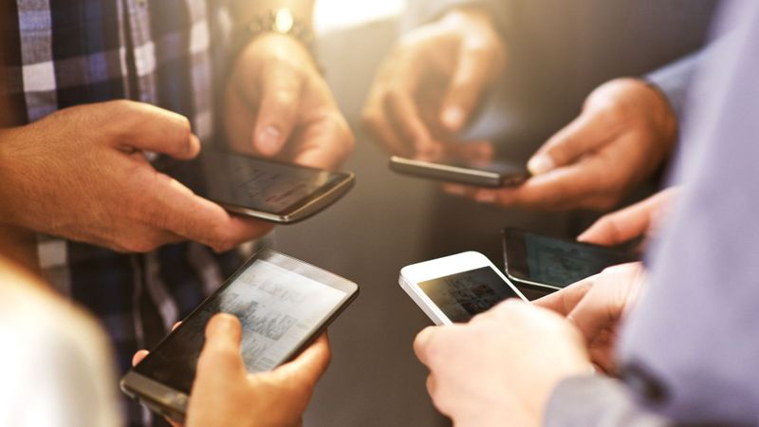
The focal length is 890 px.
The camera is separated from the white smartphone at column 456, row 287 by 482 millimetres.
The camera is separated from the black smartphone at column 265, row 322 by 455 millimetres.
